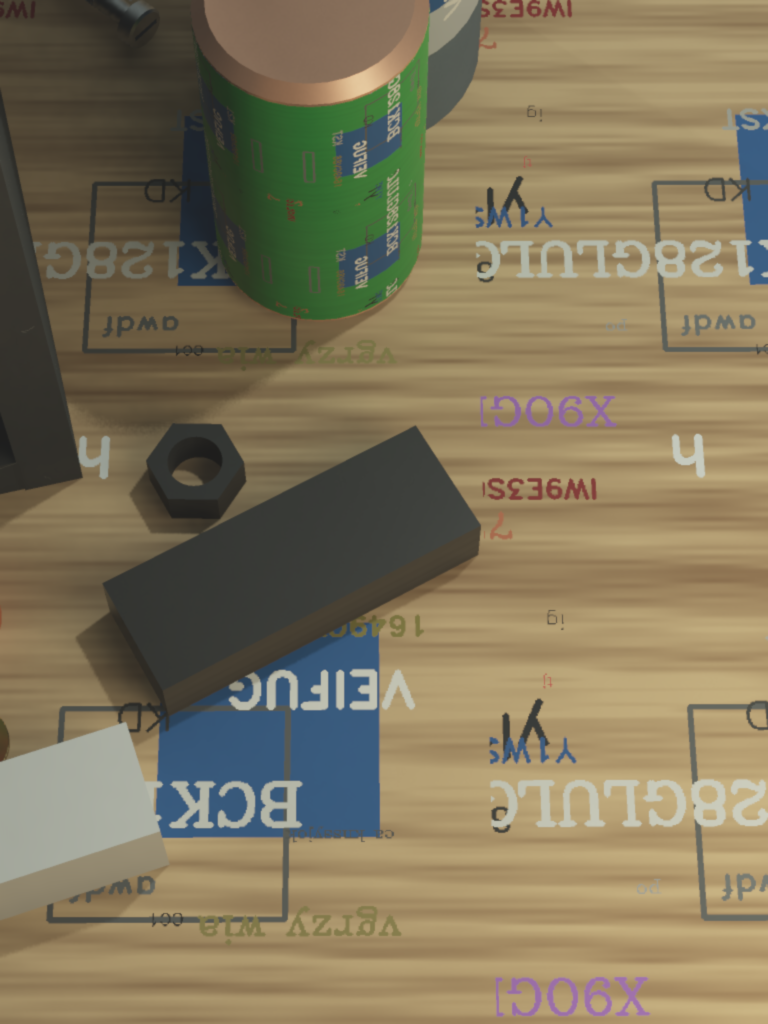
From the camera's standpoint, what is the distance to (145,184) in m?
0.73

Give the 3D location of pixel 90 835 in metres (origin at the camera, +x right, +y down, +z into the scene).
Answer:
(-0.079, 0.087, 0.605)

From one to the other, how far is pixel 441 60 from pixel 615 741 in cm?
22.6

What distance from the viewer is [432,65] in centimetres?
71.3

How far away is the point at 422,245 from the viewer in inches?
28.48

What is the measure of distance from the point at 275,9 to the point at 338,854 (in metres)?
0.24

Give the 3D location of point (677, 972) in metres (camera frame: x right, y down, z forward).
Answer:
(0.081, 0.128, 0.620)

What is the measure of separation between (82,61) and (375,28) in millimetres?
177

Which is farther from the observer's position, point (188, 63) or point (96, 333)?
point (188, 63)

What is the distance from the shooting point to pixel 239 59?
0.60 m

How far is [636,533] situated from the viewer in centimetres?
67.9

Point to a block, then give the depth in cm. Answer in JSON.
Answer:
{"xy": [292, 569], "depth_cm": 65.0}

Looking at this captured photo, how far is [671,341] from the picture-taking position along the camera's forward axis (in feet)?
2.32

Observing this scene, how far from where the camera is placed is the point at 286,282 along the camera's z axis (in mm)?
688

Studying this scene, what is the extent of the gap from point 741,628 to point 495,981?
0.426ft

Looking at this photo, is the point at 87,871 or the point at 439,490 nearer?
the point at 87,871

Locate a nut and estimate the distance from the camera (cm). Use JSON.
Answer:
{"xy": [189, 447], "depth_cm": 68.3}

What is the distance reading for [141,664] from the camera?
2.147 ft

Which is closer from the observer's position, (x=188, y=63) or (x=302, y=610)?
(x=302, y=610)
